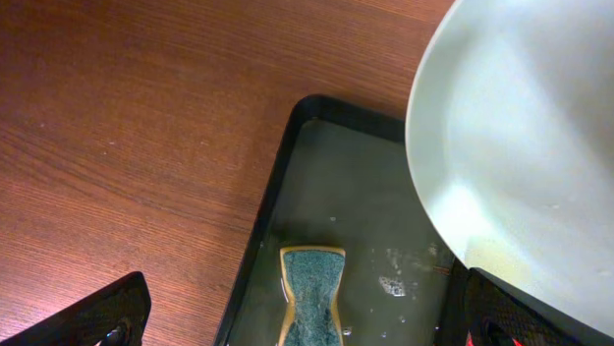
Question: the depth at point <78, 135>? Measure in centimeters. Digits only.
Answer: 30.9

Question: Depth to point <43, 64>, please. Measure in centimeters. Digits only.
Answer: 32.3

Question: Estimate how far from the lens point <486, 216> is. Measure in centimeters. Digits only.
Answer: 15.5

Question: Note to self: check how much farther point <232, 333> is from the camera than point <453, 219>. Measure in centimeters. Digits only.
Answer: 11.9

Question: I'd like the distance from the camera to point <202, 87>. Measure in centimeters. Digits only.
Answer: 32.3

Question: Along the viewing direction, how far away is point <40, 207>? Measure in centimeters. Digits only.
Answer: 29.4

